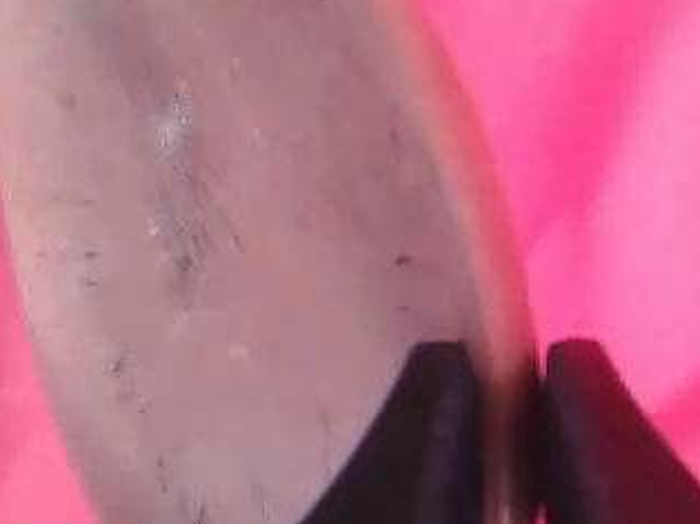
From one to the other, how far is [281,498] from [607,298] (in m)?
0.07

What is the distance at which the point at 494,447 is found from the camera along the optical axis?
10.2cm

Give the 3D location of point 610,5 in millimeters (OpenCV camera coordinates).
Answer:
(42, -41, 171)

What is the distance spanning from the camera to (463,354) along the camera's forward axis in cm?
11.5

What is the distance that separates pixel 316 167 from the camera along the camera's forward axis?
0.15 metres

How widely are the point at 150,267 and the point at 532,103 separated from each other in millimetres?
70

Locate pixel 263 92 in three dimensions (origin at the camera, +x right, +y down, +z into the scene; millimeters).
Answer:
(-12, -24, 154)

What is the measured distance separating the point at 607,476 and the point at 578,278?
108mm

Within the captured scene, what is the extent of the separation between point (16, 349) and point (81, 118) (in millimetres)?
81

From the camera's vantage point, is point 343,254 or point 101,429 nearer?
point 343,254

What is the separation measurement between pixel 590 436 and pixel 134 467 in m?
0.12

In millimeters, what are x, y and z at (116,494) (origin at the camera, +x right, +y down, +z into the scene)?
(-39, 39, 202)

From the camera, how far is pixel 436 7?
0.608 ft

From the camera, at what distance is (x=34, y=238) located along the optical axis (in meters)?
0.22

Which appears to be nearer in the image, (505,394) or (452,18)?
(505,394)

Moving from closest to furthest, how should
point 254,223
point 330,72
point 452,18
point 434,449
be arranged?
point 434,449 < point 330,72 < point 254,223 < point 452,18

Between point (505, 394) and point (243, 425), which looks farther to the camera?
point (243, 425)

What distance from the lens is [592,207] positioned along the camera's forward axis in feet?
0.61

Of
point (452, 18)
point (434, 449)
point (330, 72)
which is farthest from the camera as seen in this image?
point (452, 18)

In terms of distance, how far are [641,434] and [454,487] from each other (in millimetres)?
17

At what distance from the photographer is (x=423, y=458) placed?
0.306 feet

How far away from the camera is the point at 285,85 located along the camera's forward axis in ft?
0.49

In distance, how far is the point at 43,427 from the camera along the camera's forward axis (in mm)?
268
